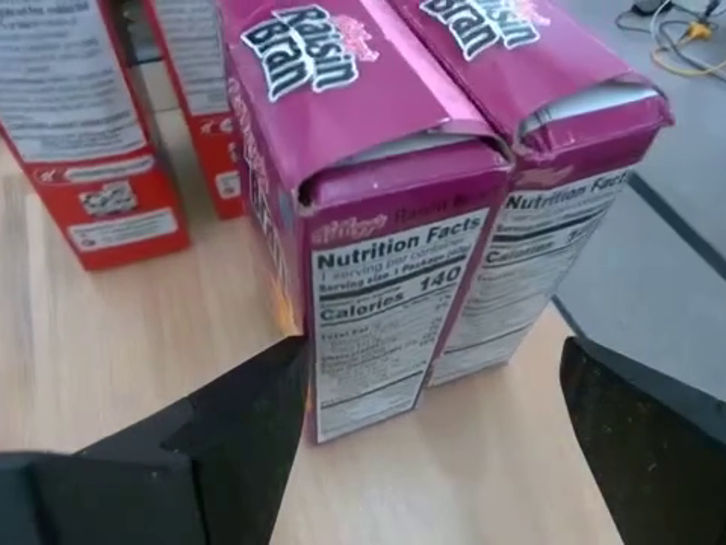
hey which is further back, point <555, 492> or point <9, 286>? Point <9, 286>.
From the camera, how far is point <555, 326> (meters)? 0.203 metres.
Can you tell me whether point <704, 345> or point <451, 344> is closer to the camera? Point <451, 344>.
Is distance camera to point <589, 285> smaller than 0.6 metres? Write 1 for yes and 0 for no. 0
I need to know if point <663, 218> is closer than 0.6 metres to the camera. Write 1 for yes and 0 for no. 0
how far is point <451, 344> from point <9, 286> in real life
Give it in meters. 0.363 metres.
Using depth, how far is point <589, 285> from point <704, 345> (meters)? 0.347 metres.
